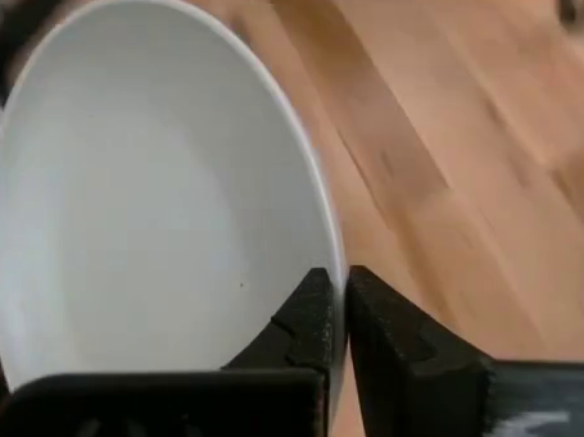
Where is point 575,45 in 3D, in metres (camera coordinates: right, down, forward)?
(0.159, -0.097, 0.229)

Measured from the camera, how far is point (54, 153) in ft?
0.582

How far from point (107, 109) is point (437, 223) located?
189 millimetres

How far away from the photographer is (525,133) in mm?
234

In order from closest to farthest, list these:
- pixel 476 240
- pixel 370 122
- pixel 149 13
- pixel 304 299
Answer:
pixel 304 299, pixel 149 13, pixel 476 240, pixel 370 122

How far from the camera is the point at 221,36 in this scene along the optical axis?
0.388 ft

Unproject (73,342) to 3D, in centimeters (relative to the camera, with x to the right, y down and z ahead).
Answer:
(-9.4, 5.4, 18.0)

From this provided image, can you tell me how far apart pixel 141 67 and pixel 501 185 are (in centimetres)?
19.8

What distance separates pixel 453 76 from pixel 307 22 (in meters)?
0.134

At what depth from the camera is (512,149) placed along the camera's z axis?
0.237 metres

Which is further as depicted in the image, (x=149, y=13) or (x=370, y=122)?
(x=370, y=122)

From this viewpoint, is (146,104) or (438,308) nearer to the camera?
(146,104)

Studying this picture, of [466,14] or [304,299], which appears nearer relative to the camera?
[304,299]

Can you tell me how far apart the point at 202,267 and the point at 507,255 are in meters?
0.171

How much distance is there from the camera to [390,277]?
0.259 metres

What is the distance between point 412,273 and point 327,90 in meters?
0.149

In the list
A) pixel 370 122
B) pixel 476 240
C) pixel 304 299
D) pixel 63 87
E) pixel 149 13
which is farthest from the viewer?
pixel 370 122

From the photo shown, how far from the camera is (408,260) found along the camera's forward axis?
0.256m

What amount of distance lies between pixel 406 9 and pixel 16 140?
254 millimetres

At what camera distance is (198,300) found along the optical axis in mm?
152

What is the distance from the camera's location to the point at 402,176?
268 mm

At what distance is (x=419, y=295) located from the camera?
0.249 meters

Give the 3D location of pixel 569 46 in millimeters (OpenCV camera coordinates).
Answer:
(157, -97, 230)
